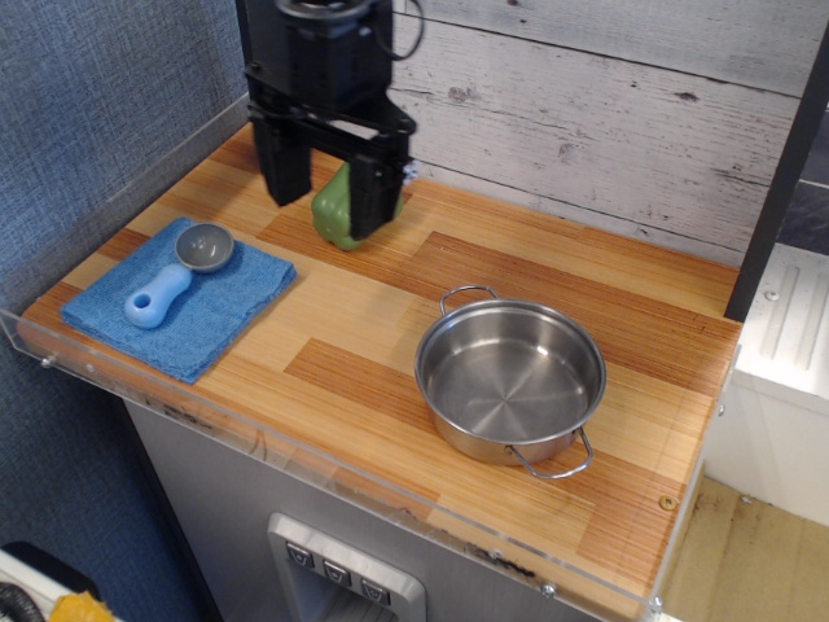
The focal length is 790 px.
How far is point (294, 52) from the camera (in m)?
0.359
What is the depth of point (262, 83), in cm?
38.8
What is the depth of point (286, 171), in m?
0.415
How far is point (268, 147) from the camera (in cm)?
39.9
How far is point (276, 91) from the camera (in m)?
0.382
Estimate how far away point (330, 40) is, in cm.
34.3
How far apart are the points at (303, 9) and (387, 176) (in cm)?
8.2
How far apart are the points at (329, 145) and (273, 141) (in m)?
0.032
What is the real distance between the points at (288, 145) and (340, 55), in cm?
7.2
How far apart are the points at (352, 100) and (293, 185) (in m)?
0.072
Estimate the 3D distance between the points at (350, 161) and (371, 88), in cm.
3.6
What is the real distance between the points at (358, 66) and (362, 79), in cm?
0.8
